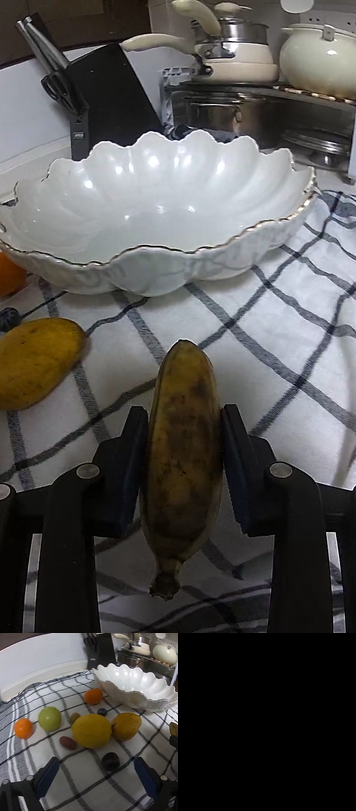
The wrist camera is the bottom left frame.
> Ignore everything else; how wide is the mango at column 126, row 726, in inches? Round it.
2
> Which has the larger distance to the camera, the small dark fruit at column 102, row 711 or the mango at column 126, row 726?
small dark fruit
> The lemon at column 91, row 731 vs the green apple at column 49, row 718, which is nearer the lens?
lemon
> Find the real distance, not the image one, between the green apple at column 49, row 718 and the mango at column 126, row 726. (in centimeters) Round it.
13
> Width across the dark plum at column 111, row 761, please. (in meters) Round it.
0.03
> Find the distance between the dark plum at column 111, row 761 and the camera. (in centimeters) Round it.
13
